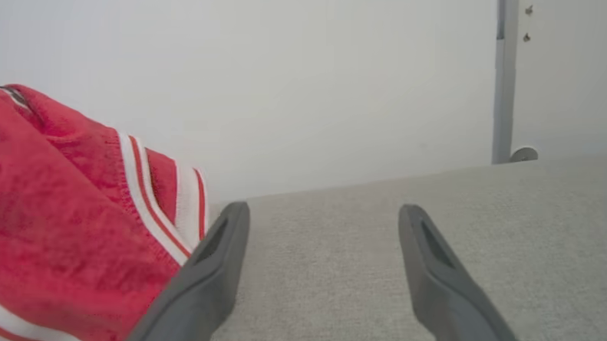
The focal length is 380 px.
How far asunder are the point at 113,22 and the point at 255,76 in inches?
7.56

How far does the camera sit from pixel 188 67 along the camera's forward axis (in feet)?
1.669

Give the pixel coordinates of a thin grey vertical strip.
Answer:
(502,25)

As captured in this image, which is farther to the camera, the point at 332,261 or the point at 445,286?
the point at 332,261

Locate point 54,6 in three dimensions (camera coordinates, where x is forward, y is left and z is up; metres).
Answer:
(0.474, 0.318, 0.210)

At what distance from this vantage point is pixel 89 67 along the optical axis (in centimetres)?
51.2

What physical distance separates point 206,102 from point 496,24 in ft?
1.327

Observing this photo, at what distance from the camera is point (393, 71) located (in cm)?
50.3

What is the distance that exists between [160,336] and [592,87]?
2.249 ft

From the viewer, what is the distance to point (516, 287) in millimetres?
239

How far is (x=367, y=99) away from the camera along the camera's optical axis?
523mm

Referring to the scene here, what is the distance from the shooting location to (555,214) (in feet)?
0.960

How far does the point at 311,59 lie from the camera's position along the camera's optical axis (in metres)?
0.499

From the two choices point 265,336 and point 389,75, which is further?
point 389,75

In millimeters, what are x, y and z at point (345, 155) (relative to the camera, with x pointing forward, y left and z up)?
(562, -63, 23)

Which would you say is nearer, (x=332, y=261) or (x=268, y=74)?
(x=332, y=261)

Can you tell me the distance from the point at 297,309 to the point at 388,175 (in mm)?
353

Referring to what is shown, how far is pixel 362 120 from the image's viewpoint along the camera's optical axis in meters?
0.537
